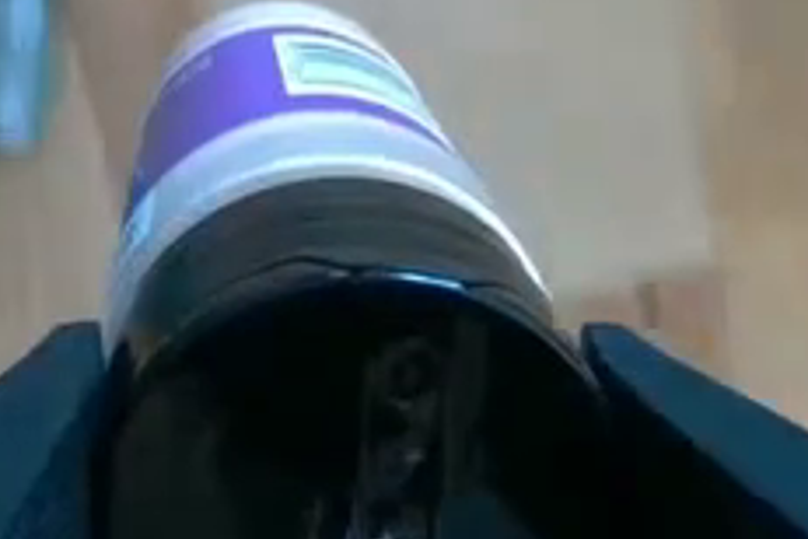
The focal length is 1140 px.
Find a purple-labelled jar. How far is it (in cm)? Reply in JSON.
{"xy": [302, 302], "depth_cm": 8.7}
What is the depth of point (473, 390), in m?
0.090
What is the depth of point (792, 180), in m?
0.259
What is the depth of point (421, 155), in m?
0.116
